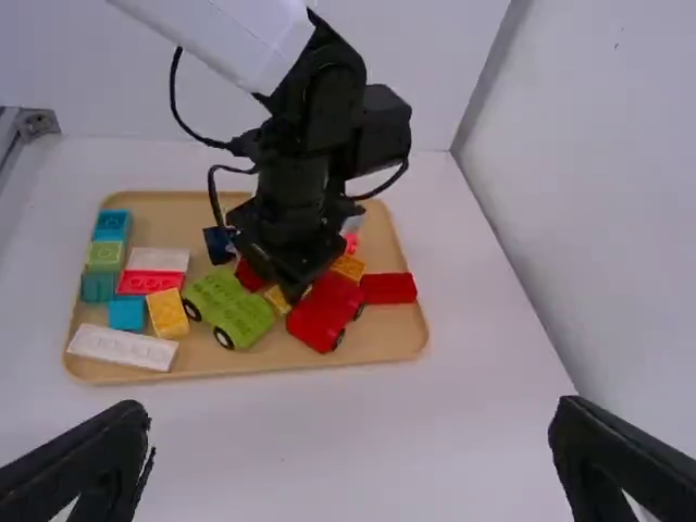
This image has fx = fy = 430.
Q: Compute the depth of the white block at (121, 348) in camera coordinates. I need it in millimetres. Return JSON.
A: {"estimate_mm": 413}
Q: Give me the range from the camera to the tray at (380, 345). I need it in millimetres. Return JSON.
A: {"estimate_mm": 485}
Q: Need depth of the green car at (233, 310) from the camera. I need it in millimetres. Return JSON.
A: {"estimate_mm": 451}
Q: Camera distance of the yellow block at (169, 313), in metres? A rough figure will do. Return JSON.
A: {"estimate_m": 0.44}
